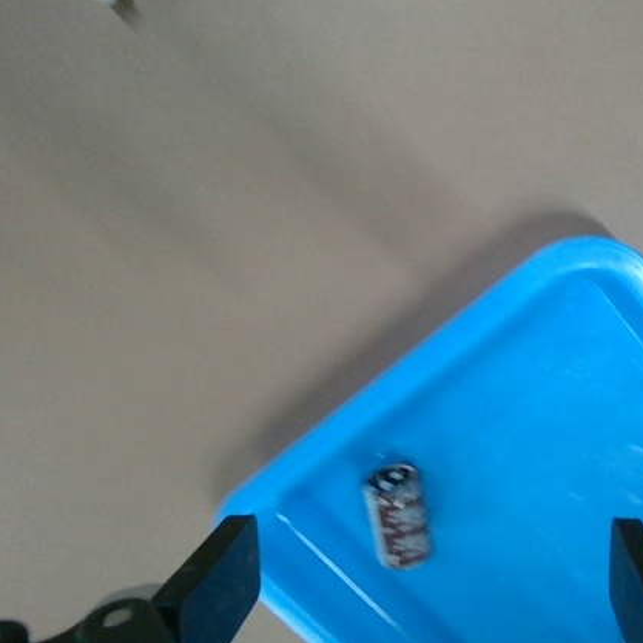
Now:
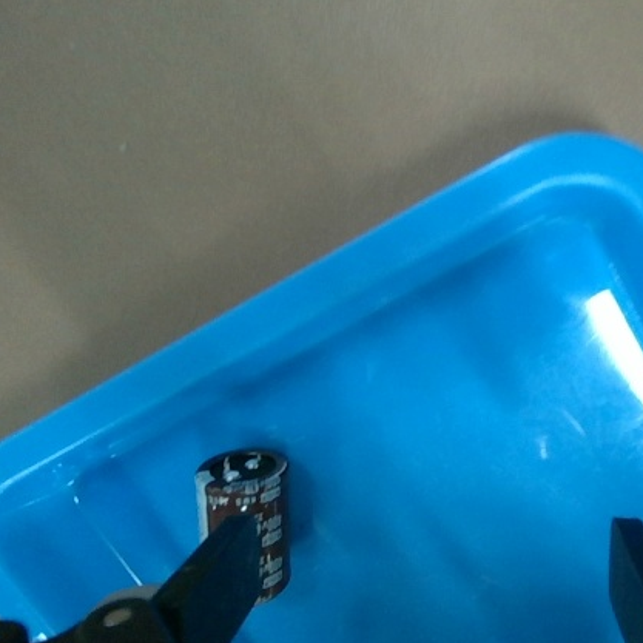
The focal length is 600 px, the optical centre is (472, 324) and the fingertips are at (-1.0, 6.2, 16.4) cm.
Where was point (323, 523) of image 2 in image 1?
[450, 507]
